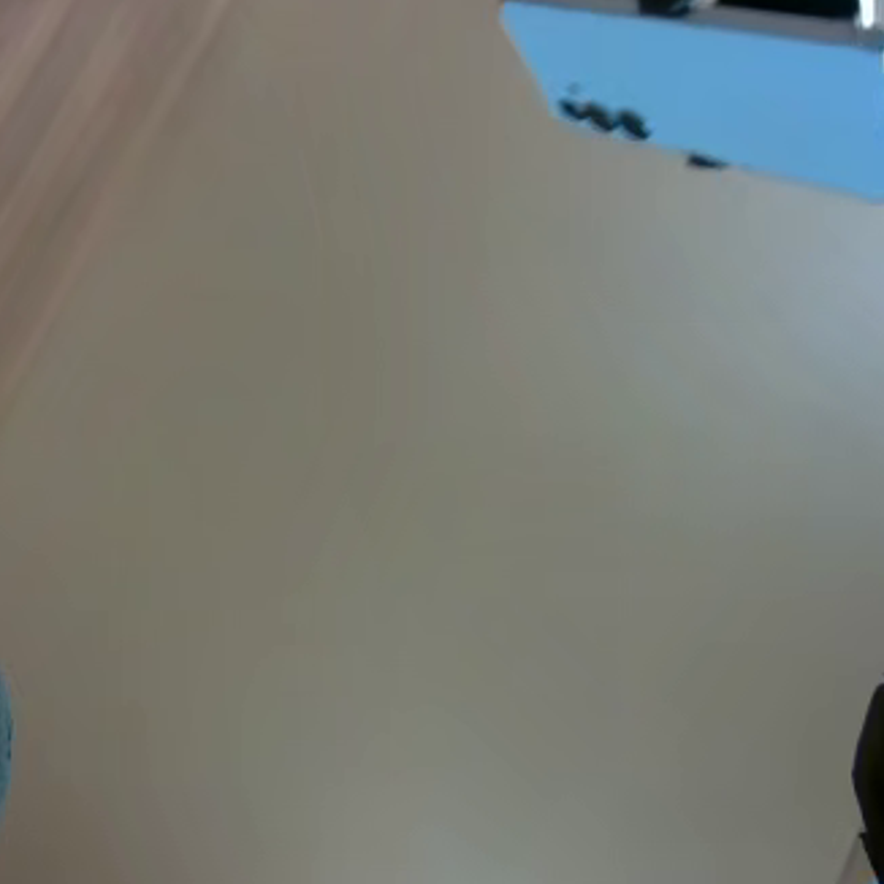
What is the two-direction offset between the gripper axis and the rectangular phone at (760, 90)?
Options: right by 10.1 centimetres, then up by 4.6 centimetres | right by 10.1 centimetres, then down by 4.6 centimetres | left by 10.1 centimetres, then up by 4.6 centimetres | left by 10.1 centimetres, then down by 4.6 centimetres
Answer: right by 10.1 centimetres, then up by 4.6 centimetres
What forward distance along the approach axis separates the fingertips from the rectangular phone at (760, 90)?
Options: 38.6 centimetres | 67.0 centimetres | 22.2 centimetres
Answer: 22.2 centimetres
